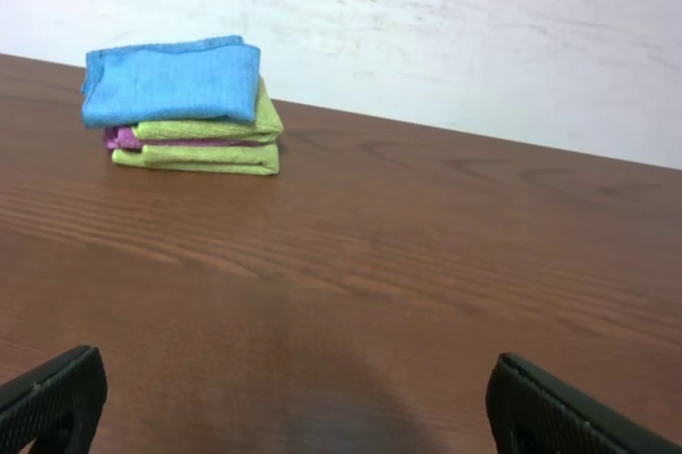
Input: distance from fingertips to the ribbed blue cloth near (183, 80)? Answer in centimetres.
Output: about 37.0 centimeters
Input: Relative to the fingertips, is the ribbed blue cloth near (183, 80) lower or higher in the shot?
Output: higher
